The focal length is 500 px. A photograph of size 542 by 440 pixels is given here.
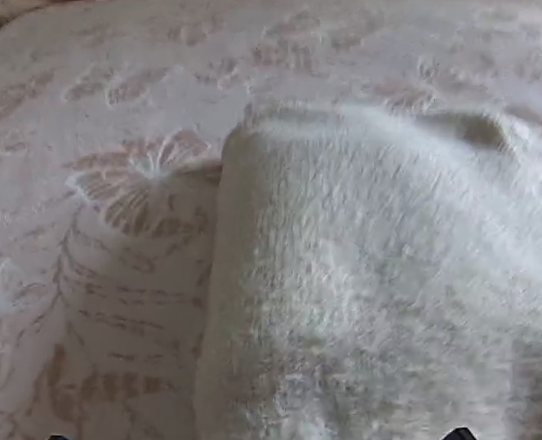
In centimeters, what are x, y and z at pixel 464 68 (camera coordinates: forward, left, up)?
(50.0, -20.6, 16.8)

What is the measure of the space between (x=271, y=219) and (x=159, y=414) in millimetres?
105

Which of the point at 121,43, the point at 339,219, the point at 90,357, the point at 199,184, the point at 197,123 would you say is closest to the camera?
the point at 339,219

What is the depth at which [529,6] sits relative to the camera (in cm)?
72.5

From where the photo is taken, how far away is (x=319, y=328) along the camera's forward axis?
0.534 ft

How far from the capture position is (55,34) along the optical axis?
27.72 inches

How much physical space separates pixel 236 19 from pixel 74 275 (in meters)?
0.48

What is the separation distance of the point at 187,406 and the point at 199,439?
6.6 cm

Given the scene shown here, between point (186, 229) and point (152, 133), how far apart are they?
0.453 feet

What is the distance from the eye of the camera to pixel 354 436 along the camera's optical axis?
0.474 feet

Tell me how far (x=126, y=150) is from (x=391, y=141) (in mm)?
236

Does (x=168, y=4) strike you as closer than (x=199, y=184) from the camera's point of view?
No

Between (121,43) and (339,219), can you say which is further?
(121,43)

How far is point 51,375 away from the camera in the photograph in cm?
23.7

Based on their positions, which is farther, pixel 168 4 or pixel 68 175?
pixel 168 4

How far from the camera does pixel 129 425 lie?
0.21 meters

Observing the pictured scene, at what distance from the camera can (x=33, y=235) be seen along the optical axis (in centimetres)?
32.7

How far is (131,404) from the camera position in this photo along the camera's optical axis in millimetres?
223

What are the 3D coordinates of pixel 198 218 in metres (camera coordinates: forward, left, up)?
(0.329, 0.047, 0.002)

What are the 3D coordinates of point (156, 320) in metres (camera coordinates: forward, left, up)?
(0.264, 0.062, -0.053)

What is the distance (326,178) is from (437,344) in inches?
3.70

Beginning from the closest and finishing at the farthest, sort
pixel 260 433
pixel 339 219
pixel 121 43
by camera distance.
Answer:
pixel 260 433, pixel 339 219, pixel 121 43

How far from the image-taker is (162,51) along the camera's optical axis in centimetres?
58.1
